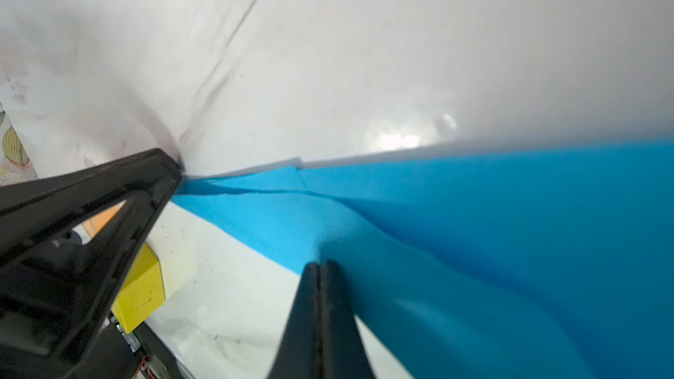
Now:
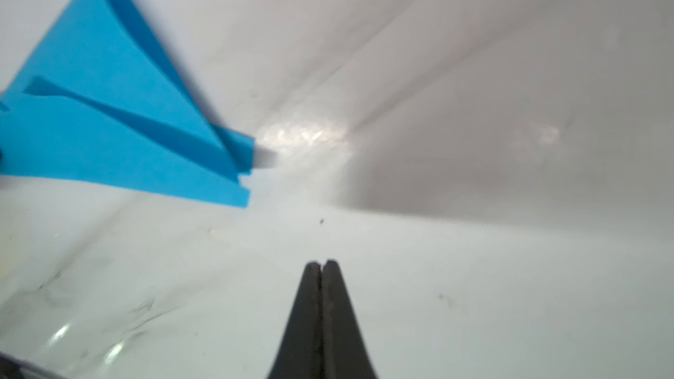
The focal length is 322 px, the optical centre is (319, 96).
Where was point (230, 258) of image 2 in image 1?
out of view
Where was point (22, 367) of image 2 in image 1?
[176, 360]
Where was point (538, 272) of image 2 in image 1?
out of view
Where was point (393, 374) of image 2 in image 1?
out of view
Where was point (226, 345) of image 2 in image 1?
out of view
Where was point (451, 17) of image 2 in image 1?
out of view
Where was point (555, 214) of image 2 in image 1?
out of view
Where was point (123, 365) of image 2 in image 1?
out of view
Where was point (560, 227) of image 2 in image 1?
out of view
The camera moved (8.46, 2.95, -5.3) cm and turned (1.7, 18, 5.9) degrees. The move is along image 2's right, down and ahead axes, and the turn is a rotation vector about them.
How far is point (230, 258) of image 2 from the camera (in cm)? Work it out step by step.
In image 1: out of view, so can't triangulate
Estimated depth ~ 14.2 cm
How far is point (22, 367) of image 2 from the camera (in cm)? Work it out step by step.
In image 1: (176, 360)
Lens distortion: small, but non-square pixels can throw off triangulation
Estimated depth ~ 31.3 cm
